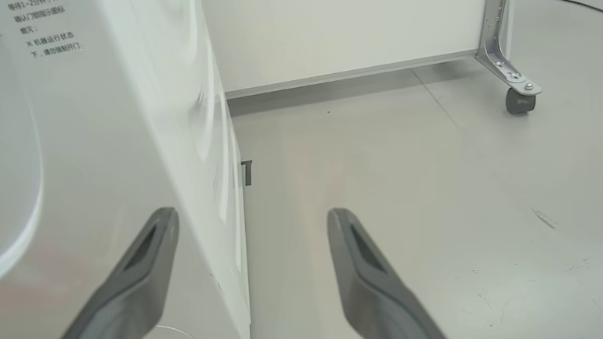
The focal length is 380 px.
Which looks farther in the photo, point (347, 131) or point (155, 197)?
point (347, 131)

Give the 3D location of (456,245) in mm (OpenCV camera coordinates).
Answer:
(218, 109, 587)

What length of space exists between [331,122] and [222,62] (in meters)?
0.268

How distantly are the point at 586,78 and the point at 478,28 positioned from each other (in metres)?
0.263

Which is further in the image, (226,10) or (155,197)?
(226,10)

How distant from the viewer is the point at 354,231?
0.097 meters

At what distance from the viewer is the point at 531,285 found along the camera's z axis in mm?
530

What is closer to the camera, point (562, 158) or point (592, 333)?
point (592, 333)

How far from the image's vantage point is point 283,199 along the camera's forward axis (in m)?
0.683

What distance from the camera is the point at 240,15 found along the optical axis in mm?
755

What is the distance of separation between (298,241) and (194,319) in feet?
0.863

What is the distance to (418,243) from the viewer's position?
59.2 centimetres

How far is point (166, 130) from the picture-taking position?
0.818 feet

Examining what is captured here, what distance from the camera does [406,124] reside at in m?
0.831

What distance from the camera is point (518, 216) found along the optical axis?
62.2cm

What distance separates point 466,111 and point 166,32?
70.2 cm

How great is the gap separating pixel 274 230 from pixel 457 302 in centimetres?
27.5

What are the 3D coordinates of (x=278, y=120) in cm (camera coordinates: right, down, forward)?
(-5.4, -11.1, 87.8)

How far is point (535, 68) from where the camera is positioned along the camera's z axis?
952 millimetres

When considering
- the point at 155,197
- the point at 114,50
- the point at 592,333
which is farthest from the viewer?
the point at 592,333

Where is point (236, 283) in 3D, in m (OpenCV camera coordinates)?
(-0.074, 0.128, 0.420)

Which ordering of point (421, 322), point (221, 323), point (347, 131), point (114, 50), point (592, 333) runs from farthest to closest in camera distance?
point (347, 131)
point (592, 333)
point (221, 323)
point (114, 50)
point (421, 322)

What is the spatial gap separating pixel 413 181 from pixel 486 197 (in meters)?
0.111
